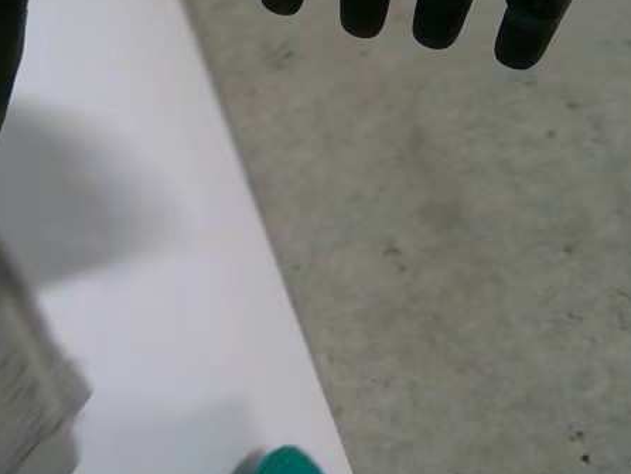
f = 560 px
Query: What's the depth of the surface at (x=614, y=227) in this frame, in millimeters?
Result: 489 millimeters
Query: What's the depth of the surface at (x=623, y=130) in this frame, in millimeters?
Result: 476 millimeters
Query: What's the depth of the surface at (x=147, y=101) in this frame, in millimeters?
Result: 354 millimeters
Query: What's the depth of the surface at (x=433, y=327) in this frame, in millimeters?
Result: 526 millimeters
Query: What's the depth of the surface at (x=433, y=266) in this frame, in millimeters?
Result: 517 millimeters
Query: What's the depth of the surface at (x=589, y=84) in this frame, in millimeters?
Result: 475 millimeters
